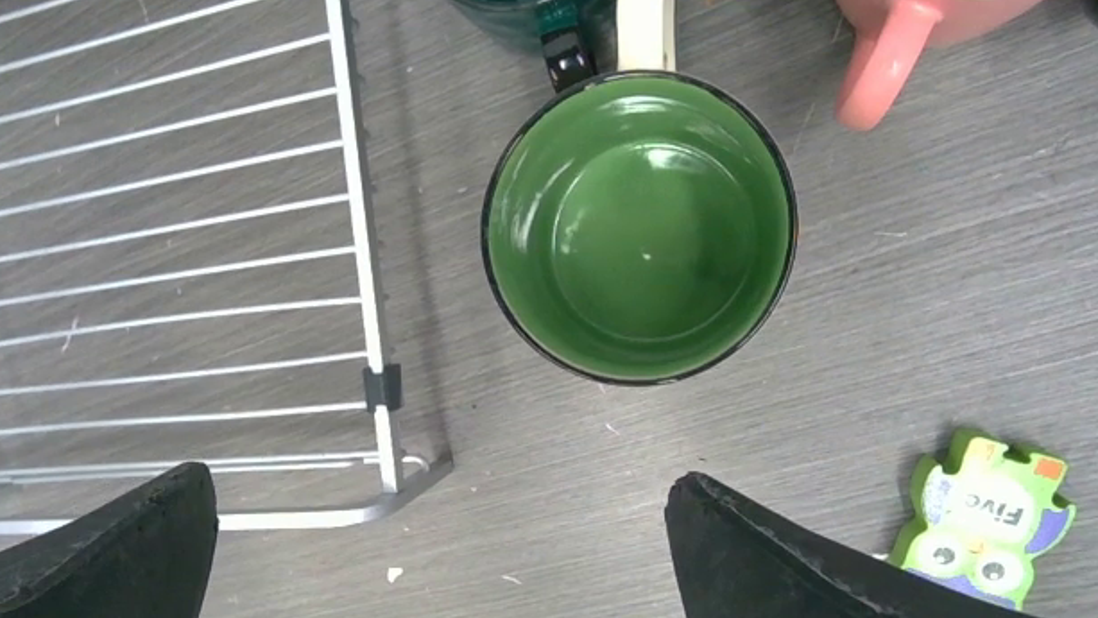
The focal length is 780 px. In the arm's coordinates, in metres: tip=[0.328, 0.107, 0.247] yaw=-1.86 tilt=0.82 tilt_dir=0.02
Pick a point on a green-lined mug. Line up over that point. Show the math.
Green-lined mug: at (640, 196)
Where the gripper would land: (600, 382)
Error right in the image ≈ 0.019 m
Error up in the image ≈ 0.085 m
Image right, in the arm's axes = (cos(yaw), sin(yaw)) = (cos(-1.86), sin(-1.86)) = (-0.285, -0.958)
Image up, in the arm's axes = (-sin(yaw), cos(yaw)) = (0.958, -0.285)
Move = error right · image right + error up · image up = 0.019 · (-0.285, -0.958) + 0.085 · (0.958, -0.285) = (0.076, -0.042) m
Target = tip + move = (0.328, 0.107) + (0.076, -0.042) = (0.404, 0.065) m
Length of the move = √(0.076² + (-0.042)²) = 0.087 m
Lined up before moving (within 0.02 m)? 0.087 ≥ 0.02, so no
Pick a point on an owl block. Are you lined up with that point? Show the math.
Owl block: at (993, 515)
Where the gripper would land: (600, 382)
Error right in the image ≈ 0.164 m
Error up in the image ≈ -0.049 m
Image right, in the arm's axes = (cos(yaw), sin(yaw)) = (cos(-1.86), sin(-1.86)) = (-0.285, -0.958)
Image up, in the arm's axes = (-sin(yaw), cos(yaw)) = (0.958, -0.285)
Move = error right · image right + error up · image up = 0.164 · (-0.285, -0.958) + (-0.049) · (0.958, -0.285) = (-0.094, -0.143) m
Target = tip + move = (0.328, 0.107) + (-0.094, -0.143) = (0.234, -0.036) m
Length of the move = √((-0.094)² + (-0.143)²) = 0.171 m
Lined up (within 0.02 m)? 0.171 ≥ 0.02, so no
